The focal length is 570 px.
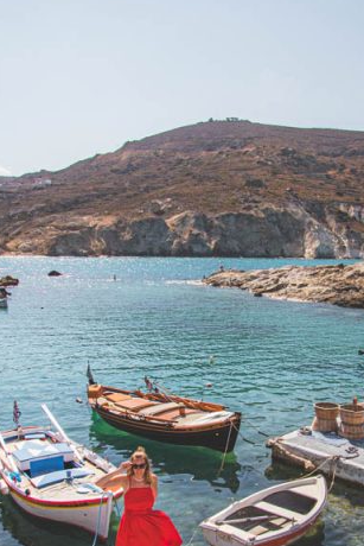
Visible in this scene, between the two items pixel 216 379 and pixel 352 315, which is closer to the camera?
pixel 216 379

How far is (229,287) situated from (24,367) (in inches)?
1889

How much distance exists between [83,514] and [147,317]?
4122 cm

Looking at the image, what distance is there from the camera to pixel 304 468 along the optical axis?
16.2 meters

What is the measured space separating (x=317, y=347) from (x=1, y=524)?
87.2 ft

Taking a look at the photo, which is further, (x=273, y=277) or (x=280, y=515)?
(x=273, y=277)

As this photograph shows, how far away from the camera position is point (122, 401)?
70.7 feet

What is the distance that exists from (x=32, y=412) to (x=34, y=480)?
10439 mm

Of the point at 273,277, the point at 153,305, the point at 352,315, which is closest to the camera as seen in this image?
the point at 352,315

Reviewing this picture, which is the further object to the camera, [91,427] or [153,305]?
[153,305]

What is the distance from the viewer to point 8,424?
22791 millimetres

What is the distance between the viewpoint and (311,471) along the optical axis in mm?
15570

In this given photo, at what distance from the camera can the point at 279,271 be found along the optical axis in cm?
7638

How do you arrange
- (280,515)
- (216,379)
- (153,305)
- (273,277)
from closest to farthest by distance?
(280,515)
(216,379)
(153,305)
(273,277)

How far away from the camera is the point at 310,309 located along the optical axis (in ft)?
184

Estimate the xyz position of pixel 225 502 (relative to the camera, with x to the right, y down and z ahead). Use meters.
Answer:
(1.18, 6.20, 14.75)

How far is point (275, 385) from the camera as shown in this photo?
27015 mm

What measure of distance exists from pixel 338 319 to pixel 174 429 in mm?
33959

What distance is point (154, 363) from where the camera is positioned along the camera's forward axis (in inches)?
1328

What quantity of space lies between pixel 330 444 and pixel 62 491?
7.92 m

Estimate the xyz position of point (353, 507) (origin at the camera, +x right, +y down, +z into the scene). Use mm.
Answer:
(4388, 6013, 13675)

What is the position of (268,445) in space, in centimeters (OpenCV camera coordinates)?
(273, 548, 1736)

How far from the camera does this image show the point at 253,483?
15.9 meters
